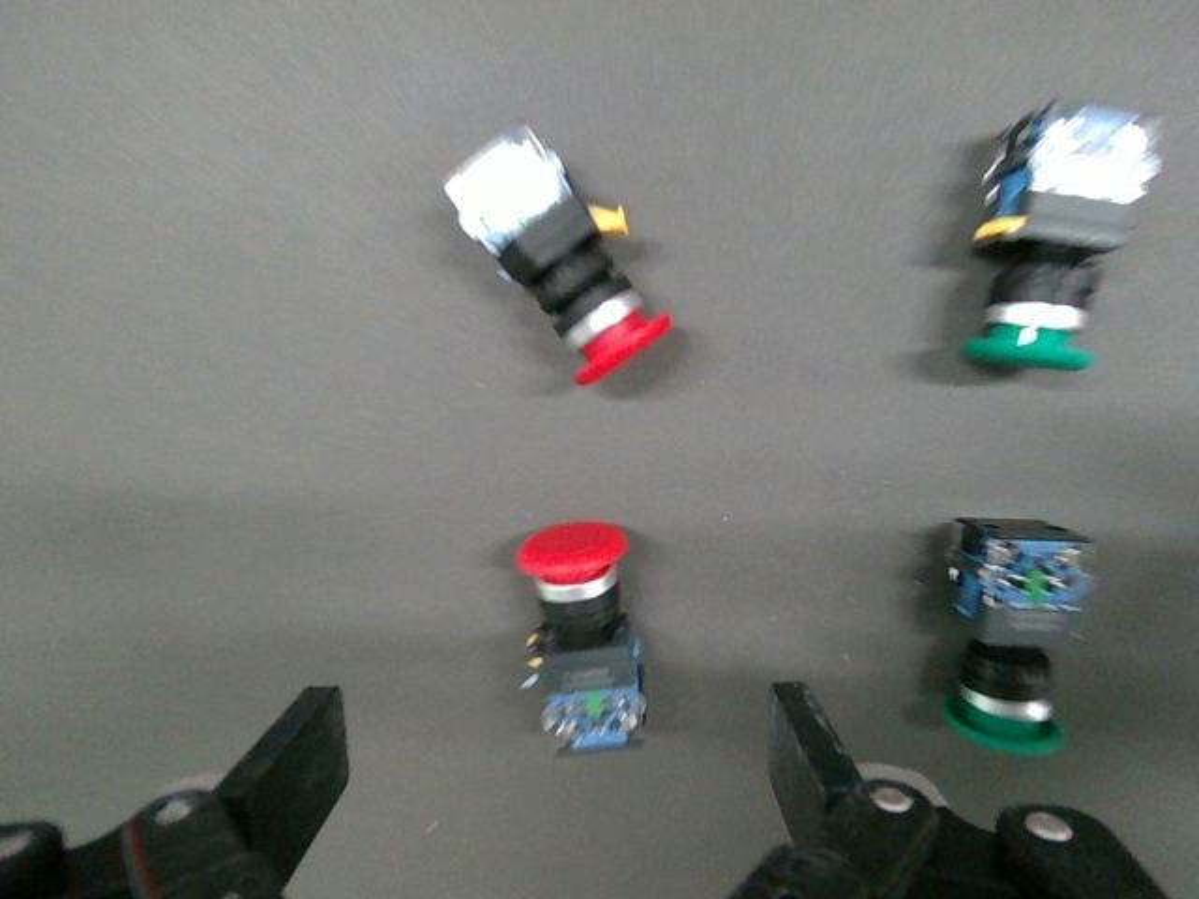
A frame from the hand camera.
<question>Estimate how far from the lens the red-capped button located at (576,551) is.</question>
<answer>25.0 cm, roughly.</answer>
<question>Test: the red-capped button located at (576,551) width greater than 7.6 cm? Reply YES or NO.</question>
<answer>NO</answer>
